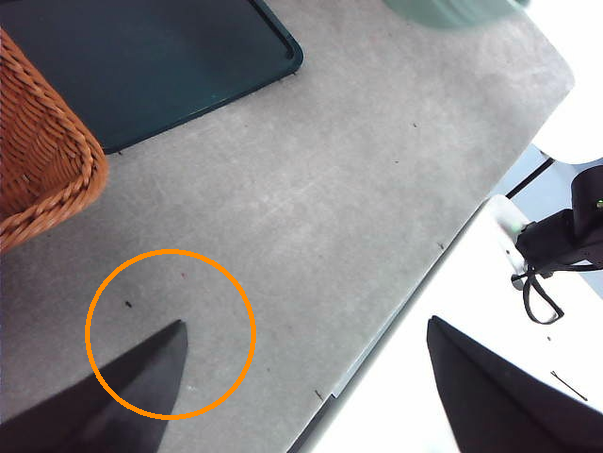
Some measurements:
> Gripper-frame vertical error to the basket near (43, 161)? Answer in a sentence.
I'd say 0.5 inches up.
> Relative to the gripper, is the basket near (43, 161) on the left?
Yes
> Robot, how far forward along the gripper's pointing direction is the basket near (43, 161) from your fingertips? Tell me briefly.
6.9 inches.
